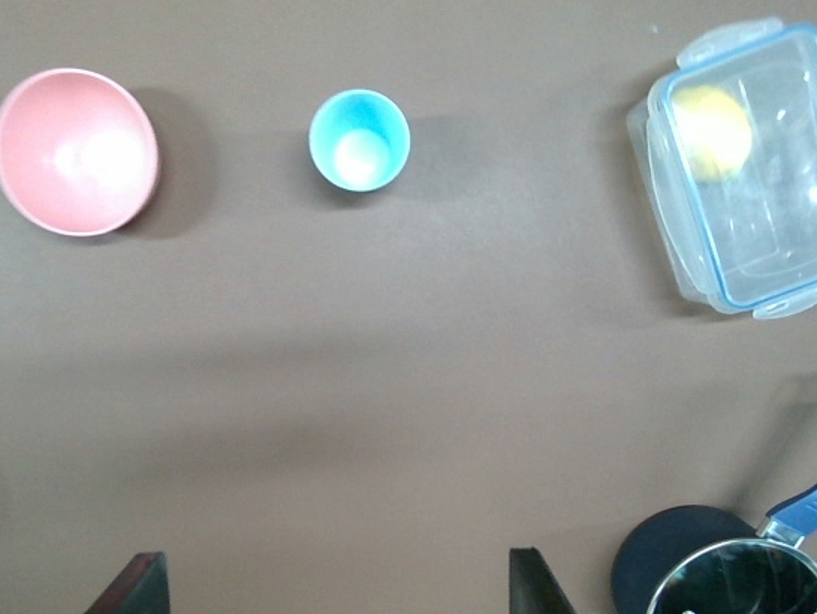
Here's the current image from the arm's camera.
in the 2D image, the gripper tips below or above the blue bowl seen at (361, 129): below
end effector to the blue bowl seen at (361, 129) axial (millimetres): 380
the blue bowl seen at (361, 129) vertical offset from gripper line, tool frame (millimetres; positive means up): +210
